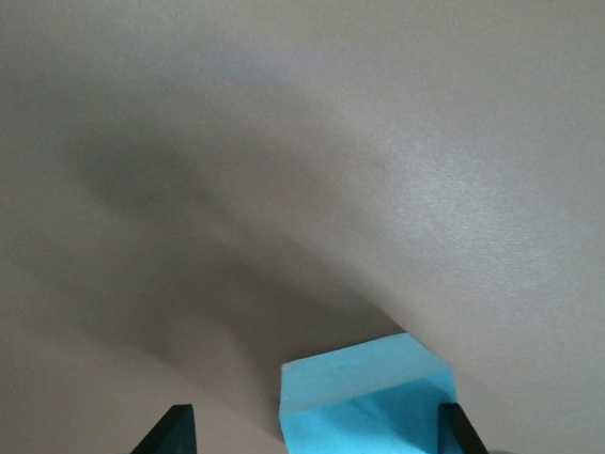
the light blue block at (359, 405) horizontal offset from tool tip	right: 0.6 in
